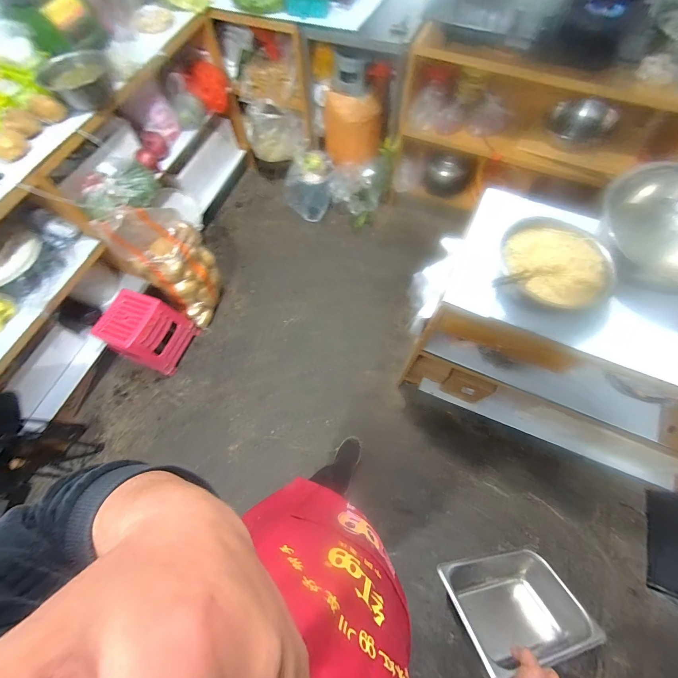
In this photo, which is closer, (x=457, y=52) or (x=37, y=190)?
(x=37, y=190)

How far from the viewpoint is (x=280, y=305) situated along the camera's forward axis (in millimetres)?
1693

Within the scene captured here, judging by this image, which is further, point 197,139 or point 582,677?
point 197,139

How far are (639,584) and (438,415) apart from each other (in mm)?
923

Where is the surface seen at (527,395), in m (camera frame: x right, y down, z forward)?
(0.672, 0.200, 1.084)

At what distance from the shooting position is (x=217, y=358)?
5.009 ft

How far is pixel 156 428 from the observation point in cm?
141.3

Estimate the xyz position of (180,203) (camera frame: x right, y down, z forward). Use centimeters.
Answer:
(-88.9, -76.0, 170.5)

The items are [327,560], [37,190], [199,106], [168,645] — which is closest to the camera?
[168,645]

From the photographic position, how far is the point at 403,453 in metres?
1.40

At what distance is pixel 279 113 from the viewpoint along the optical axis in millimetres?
1721

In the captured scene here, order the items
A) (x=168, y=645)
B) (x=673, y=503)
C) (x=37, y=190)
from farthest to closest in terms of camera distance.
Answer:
(x=673, y=503), (x=37, y=190), (x=168, y=645)

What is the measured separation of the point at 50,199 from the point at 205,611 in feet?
5.13

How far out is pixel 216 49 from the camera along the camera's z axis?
1611 mm

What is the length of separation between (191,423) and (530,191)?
2.07 metres

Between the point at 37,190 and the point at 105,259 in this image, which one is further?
the point at 105,259

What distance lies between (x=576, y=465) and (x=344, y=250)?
1.54 m

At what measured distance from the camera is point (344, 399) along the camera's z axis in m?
1.47

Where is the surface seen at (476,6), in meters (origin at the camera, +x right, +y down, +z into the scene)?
(0.520, -1.258, 1.156)

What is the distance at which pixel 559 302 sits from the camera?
65.6 cm

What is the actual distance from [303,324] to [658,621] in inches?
75.01

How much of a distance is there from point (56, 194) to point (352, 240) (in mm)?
1340

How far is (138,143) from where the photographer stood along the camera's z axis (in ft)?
4.61
